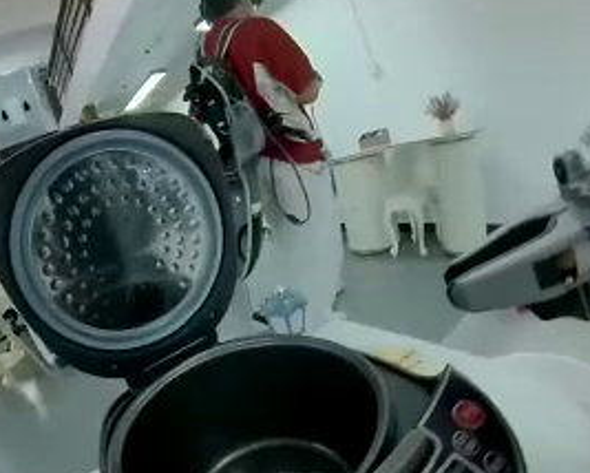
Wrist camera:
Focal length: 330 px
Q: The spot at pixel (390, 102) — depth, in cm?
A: Roughly 266.0 centimeters.
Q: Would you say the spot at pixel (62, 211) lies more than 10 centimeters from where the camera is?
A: Yep.
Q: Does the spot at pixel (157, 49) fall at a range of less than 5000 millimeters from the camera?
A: Yep.
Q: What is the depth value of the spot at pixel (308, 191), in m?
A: Roughly 1.380 meters.
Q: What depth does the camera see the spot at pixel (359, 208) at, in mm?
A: Roughly 2606 millimeters.
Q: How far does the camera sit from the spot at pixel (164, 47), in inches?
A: Roughly 138.7 inches.
